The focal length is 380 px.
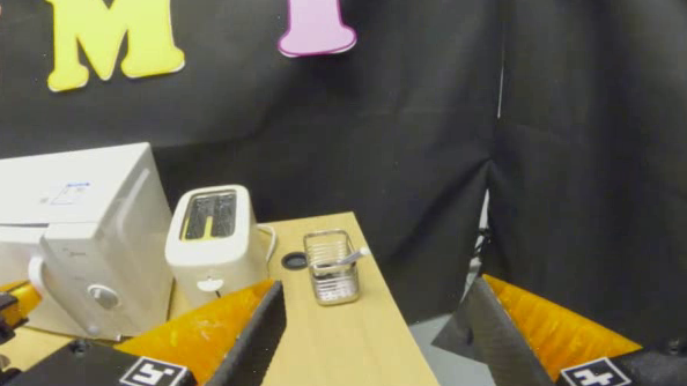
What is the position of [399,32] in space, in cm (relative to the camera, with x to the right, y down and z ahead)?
(12.8, -41.9, 78.0)

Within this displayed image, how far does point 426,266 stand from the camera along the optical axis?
1.143 metres

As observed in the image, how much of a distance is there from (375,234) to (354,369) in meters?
0.576

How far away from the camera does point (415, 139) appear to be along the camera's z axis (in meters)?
0.908

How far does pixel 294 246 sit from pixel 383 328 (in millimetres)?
287

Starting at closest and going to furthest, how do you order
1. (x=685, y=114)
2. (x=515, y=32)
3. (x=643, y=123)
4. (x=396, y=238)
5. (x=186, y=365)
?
1. (x=186, y=365)
2. (x=685, y=114)
3. (x=643, y=123)
4. (x=515, y=32)
5. (x=396, y=238)

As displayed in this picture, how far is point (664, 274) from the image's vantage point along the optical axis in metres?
0.499

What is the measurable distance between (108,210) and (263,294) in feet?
1.285

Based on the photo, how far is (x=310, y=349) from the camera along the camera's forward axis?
49.4cm

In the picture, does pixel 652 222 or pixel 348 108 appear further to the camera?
pixel 348 108

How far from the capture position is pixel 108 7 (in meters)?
0.619

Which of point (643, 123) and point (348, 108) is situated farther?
point (348, 108)

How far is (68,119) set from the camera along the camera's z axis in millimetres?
696

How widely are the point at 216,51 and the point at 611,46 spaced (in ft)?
2.664

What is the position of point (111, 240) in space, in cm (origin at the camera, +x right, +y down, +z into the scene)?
(-29.8, 8.0, 40.9)

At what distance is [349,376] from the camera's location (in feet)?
1.471

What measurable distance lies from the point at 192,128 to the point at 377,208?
516 mm

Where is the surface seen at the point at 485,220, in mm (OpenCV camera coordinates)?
(446, 108, 1118)

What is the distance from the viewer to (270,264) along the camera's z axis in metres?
0.680

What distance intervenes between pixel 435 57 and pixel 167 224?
73.6 cm

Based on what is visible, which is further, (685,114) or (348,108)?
(348,108)

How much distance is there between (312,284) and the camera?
593mm

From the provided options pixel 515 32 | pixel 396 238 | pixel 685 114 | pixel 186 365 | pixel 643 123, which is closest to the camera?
pixel 186 365
